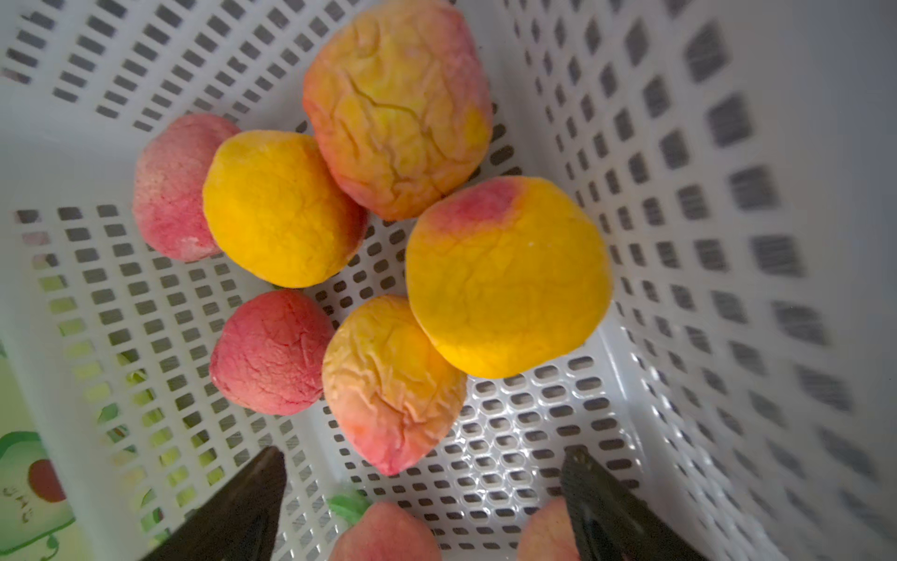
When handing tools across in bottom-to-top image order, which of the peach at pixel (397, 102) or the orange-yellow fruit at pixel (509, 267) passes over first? The orange-yellow fruit.
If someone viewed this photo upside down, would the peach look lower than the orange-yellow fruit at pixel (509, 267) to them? Yes.
